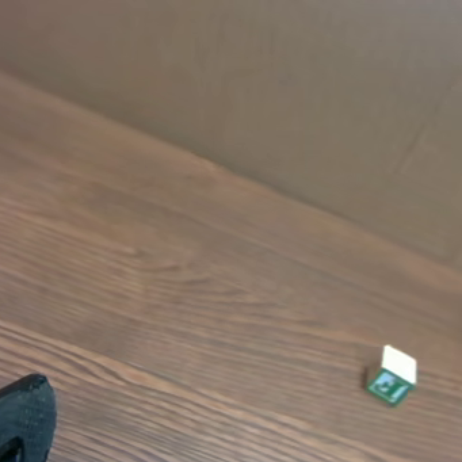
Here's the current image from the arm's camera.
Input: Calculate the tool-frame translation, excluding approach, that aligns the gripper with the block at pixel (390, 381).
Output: right: 89 mm, down: 180 mm
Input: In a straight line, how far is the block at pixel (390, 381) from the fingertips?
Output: 281 mm
